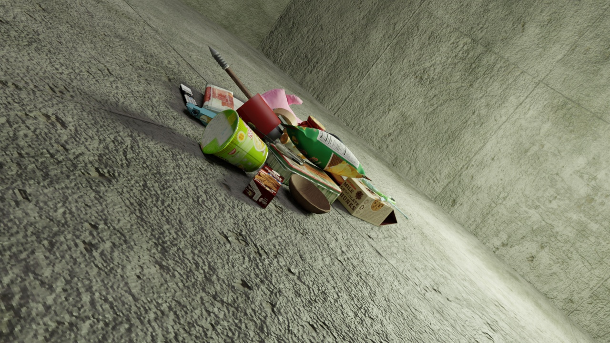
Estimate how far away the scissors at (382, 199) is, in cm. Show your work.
Edge pixels: (360, 181), (406, 216)
True size parallel to the image plane ~ 16.7 cm
Size in the image = sqrt((406 - 360)**2 + (216 - 181)**2) = 58 px
Focal length ~ 440 px
Distance from the camera = focal length * true size / size in the image = 440 * 16.7 / 58 = 126.7 cm
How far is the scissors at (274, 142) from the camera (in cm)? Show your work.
Edge pixels: (247, 122), (304, 162)
True size parallel to the image plane ~ 16.5 cm
Size in the image = sqrt((304 - 247)**2 + (162 - 122)**2) = 70 px
Distance from the camera = focal length * true size / size in the image = 440 * 16.5 / 70 = 103.7 cm
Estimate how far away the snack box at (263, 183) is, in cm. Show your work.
Edge pixels: (275, 171), (253, 200)
True size parallel to the image plane ~ 7.2 cm
Size in the image = sqrt((275 - 253)**2 + (200 - 171)**2) = 36 px
Distance from the camera = focal length * true size / size in the image = 440 * 7.2 / 36 = 88.0 cm
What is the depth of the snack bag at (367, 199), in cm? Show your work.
Edge pixels: (343, 182), (396, 223)
True size parallel to the image plane ~ 19.5 cm
Size in the image = sqrt((396 - 343)**2 + (223 - 182)**2) = 67 px
Distance from the camera = focal length * true size / size in the image = 440 * 19.5 / 67 = 128.1 cm
